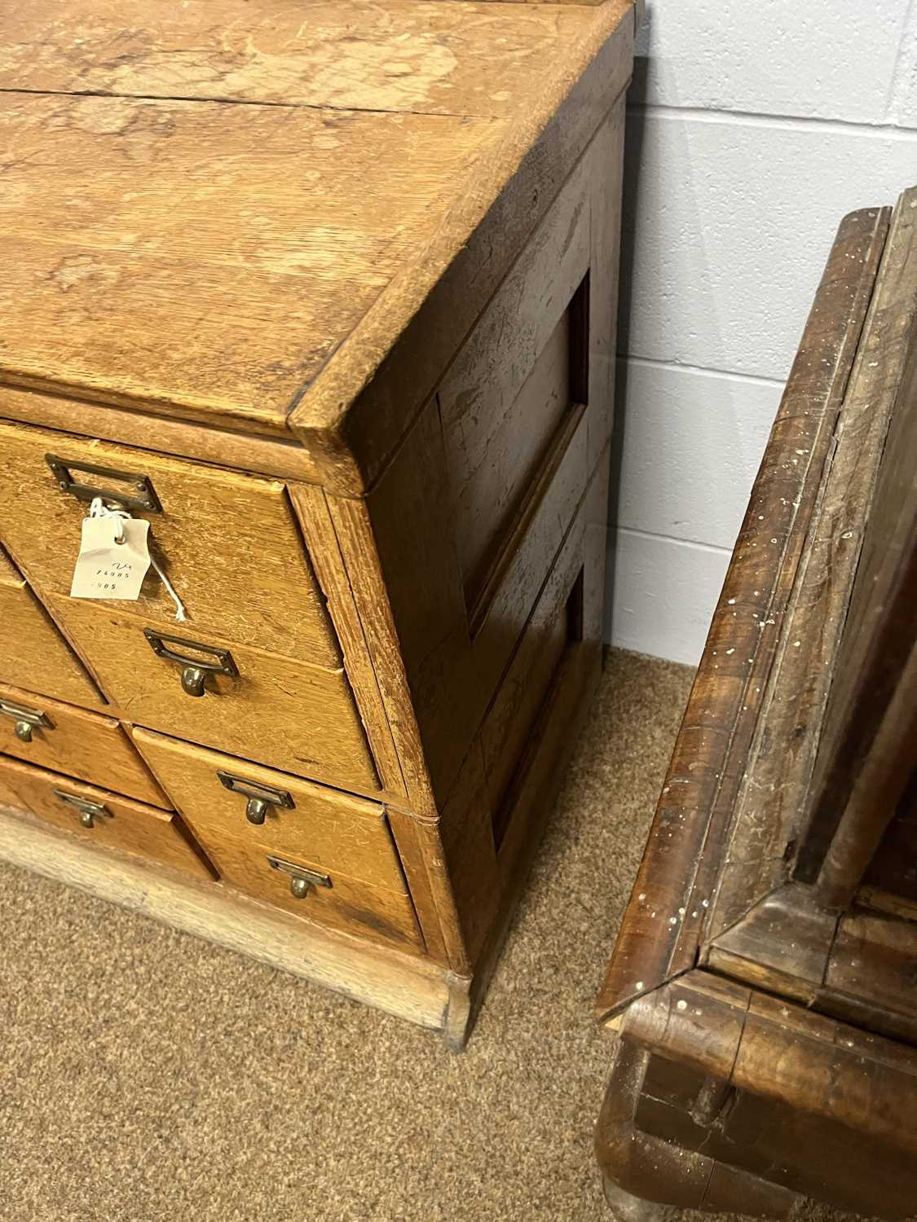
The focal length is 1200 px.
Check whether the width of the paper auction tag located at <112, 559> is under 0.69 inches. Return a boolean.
false
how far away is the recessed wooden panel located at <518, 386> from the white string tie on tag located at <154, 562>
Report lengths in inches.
about 11.1 inches
